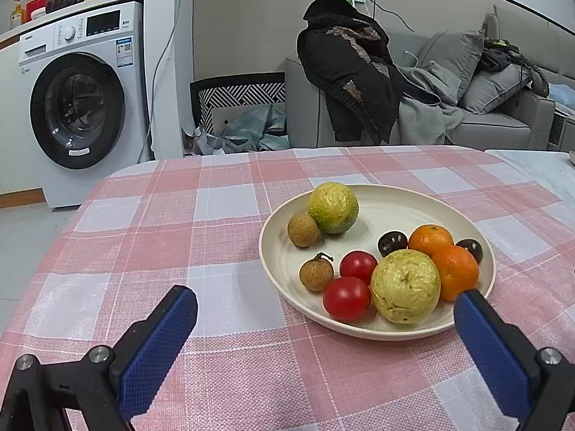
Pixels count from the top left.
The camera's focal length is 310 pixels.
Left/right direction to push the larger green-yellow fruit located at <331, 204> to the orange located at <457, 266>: right.
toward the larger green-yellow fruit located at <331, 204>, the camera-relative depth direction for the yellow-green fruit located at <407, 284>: farther
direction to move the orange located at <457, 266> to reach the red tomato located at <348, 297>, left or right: left
